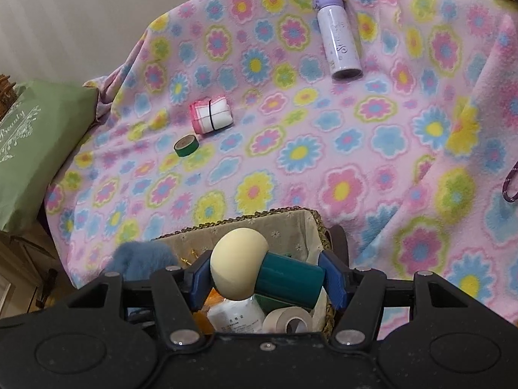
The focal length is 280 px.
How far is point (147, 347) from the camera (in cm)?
4.9
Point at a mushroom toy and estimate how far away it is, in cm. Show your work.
Pixel: (258, 271)
Opposite edges: (210, 260), (324, 273)
Size in pixels = √((324 - 210)² + (273 - 260)²) = 115 px
True size ≈ 4.9 cm
Depth = focal length · true size / size in pixels = 280 · 4.9 / 115 = 11.9 cm
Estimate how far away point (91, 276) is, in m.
0.392
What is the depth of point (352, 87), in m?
0.471
